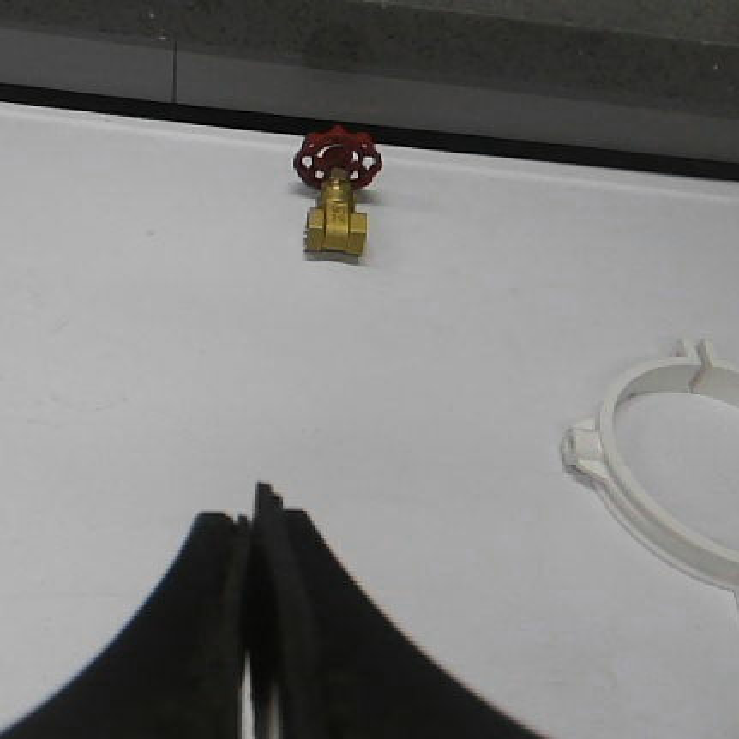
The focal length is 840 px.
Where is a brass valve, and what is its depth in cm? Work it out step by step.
Position in the image: (336, 162)
Edge pixels: (319, 251), (344, 130)
Apparent size = √((344 − 319)² + (251 − 130)²) = 124 px
Real size ≈ 7.2 cm
Distance from the camera = focal length × real size ÷ apparent size = 840 × 7.2 ÷ 124 = 48.8 cm
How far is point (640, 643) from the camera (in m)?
0.346
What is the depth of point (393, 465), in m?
0.393
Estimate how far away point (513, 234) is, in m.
0.514
